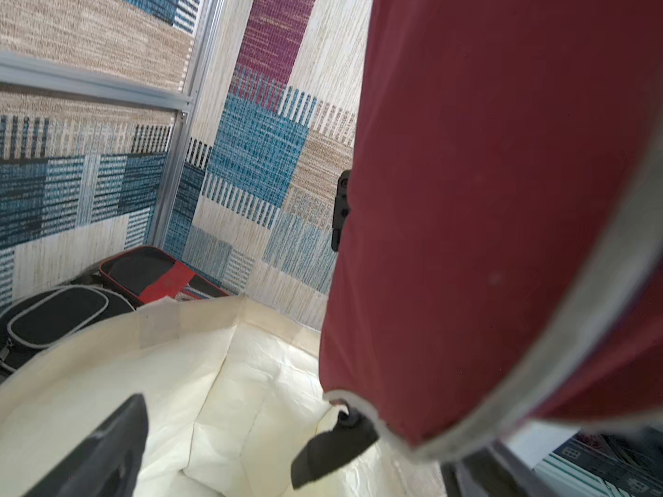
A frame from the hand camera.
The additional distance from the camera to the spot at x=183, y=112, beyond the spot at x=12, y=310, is 0.258 m.
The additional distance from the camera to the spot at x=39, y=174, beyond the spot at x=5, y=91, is 0.093 m.
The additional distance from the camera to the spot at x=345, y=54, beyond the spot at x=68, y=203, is 0.107 m.
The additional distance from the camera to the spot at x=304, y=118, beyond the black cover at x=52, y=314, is 0.212 m.
